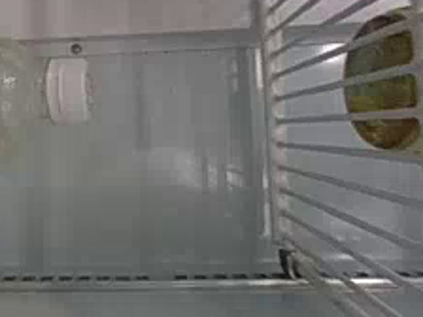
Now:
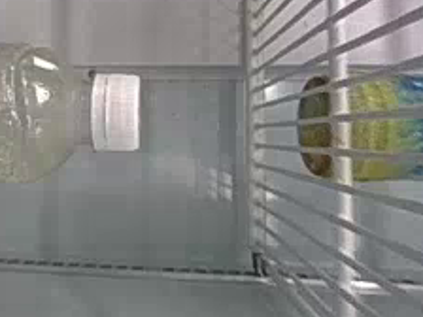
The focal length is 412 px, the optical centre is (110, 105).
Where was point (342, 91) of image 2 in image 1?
out of view
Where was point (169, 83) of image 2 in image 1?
[164, 55]
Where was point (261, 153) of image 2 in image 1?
[284, 130]
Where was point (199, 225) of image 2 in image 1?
[211, 220]
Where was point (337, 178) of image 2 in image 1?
out of view
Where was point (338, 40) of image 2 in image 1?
out of view
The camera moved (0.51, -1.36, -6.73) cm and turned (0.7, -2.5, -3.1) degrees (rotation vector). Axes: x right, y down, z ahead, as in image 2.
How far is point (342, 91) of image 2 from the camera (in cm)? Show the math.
Same point in image 1: out of view, so can't triangulate
Depth by eye ≈ 20.9 cm
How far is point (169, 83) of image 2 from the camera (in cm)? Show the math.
Same point in image 1: (164, 55)
Lens distortion: small
With the camera's turn undone = (164, 55) rotated by (-0.7, 2.5, 3.1) degrees = (185, 63)
Parallax in y = 63 - 83 = -20 px
Pixels from centre = 63 - 105 = -42 px
Depth = (focal length × move down - pixels from centre × move ahead) / parallax = (412 × (-1.36) - (-42) × (-6.73)) / (-20) = (-560.32 - 282.66) / (-20) = -842.98 / (-20) = 42.1 cm
